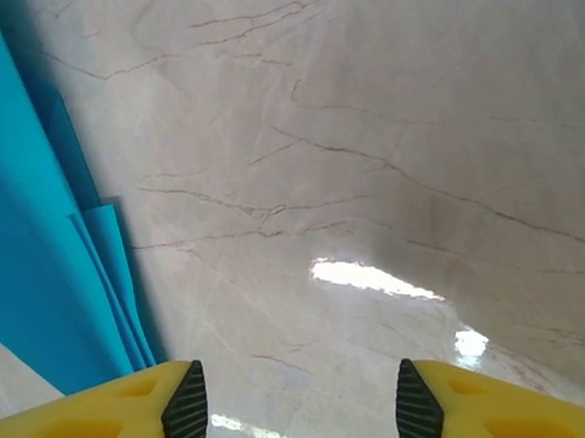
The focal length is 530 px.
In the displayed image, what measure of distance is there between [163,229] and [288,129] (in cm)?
5.3

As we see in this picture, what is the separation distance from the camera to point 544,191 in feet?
0.294

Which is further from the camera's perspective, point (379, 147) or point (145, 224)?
point (145, 224)

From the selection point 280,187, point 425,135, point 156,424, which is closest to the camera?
point 156,424

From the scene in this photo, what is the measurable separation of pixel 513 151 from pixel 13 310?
0.486 feet

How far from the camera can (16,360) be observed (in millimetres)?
221

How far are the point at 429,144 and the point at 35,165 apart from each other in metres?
0.119

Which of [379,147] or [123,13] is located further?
[123,13]

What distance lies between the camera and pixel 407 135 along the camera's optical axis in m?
0.100

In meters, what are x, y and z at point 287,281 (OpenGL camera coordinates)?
(-0.001, -0.015, -0.127)

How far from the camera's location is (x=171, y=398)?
7.6 centimetres

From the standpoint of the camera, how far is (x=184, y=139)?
0.132 m

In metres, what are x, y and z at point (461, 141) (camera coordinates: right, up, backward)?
(0.031, 0.014, -0.095)

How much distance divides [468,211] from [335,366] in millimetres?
52

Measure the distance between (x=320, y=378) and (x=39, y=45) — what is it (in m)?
0.126

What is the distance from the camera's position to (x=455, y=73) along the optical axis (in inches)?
3.62

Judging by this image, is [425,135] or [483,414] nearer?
[483,414]

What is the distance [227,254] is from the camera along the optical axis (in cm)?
13.6

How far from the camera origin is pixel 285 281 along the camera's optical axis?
0.127 meters

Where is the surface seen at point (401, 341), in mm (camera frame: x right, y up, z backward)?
(24, -26, -114)

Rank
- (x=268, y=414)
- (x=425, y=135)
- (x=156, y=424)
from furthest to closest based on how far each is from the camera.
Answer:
1. (x=268, y=414)
2. (x=425, y=135)
3. (x=156, y=424)

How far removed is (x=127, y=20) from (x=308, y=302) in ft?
0.279

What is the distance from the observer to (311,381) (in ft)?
0.433
